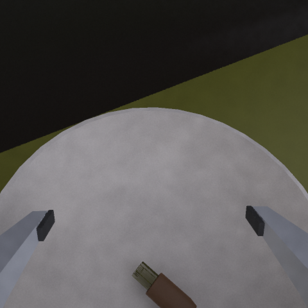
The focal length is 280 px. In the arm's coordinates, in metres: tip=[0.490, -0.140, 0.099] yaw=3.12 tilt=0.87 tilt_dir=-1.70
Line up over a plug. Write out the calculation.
Plug: pixel (162, 289)
Spot straight below the gripper: (133, 257)
Error right in the image ≈ 0.019 m
Error up in the image ≈ -0.024 m
Image right, in the arm's axes = (cos(yaw), sin(yaw)) = (cos(3.12), sin(3.12)) = (-1.000, 0.022)
Image up, in the arm's axes = (-sin(yaw), cos(yaw)) = (-0.022, -1.000)
Move = error right × image right + error up × image up = 0.019 × (-1.000, 0.022) + (-0.024) × (-0.022, -1.000) = (-0.018, 0.024) m
New position = tip + move = (0.490, -0.140) + (-0.018, 0.024) = (0.472, -0.116) m
Distance to move = √((-0.018)² + 0.024²) = 0.030 m
Lined up to begin with (within 0.02 m)? 0.030 ≥ 0.02, so no
